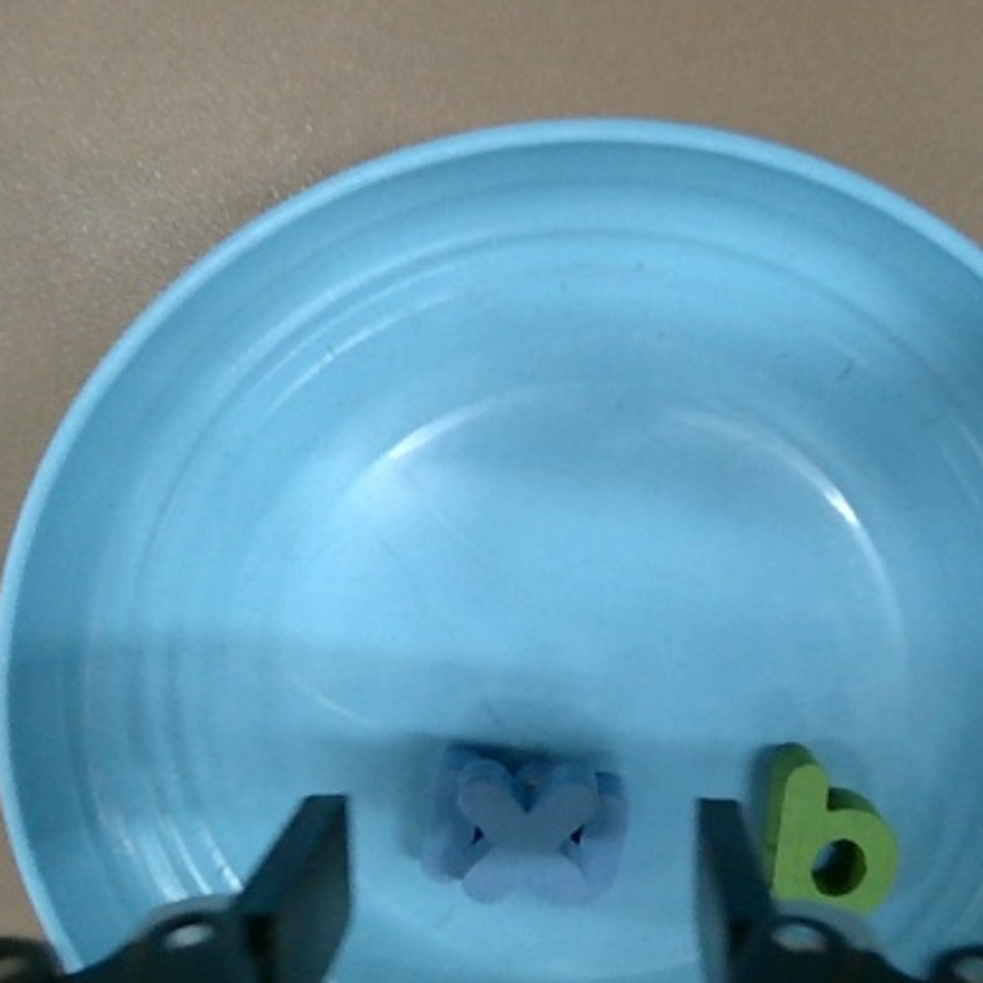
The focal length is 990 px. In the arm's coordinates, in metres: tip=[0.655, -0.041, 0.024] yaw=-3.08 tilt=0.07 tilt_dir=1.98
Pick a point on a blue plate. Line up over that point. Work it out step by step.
Blue plate: pixel (221, 399)
Where the gripper would land: (521, 854)
Error right in the picture ~ -0.047 m
Error up in the picture ~ 0.080 m
Picture right, in the arm's axes = (cos(yaw), sin(yaw)) = (cos(-3.08), sin(-3.08)) = (-0.998, -0.062)
Picture up, in the arm's axes = (-sin(yaw), cos(yaw)) = (0.062, -0.998)
Move = error right * picture right + error up * picture up = -0.047 * (-0.998, -0.062) + 0.080 * (0.062, -0.998) = (0.052, -0.077) m
Goal = tip + move = (0.655, -0.041) + (0.052, -0.077) = (0.707, -0.118) m
Distance to move = sqrt(0.052**2 + (-0.077)**2) = 0.093 m
Lined up to begin with (within 0.02 m)? 0.093 >= 0.02, so no
